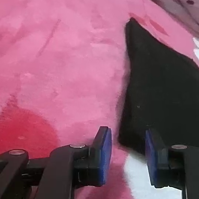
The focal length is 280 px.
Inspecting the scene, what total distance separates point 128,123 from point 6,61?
0.097m

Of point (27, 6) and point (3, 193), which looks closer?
point (3, 193)

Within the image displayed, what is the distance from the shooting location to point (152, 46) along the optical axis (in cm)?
36.3

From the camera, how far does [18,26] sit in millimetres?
202

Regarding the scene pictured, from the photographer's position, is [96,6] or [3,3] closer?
[3,3]

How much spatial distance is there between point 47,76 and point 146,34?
24.1cm

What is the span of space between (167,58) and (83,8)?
129 millimetres

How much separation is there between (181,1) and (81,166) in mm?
655

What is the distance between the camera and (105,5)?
0.416 meters

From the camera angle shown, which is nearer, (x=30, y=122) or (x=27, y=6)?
(x=30, y=122)

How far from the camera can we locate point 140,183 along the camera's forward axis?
0.172m

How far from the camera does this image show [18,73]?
16.6 cm

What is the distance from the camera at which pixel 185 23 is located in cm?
67.2

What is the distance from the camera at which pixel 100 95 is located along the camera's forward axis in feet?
0.689

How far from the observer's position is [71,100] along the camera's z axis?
0.185 metres

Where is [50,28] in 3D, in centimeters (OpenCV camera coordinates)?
(-4.4, -6.1, 23.4)

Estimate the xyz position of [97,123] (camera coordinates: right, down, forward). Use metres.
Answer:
(-0.002, 0.016, 0.186)
